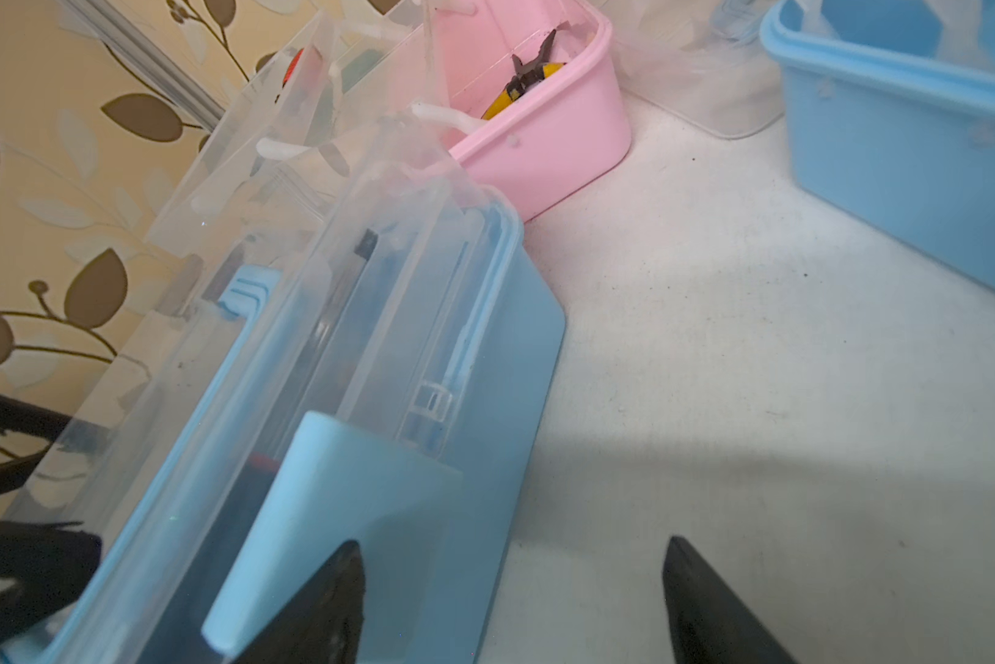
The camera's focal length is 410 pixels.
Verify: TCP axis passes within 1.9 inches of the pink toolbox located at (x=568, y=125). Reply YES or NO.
NO
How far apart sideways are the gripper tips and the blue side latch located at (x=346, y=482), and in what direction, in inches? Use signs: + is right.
-1.4
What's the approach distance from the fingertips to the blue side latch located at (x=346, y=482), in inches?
0.3
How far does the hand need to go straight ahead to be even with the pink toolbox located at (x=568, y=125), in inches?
7.7
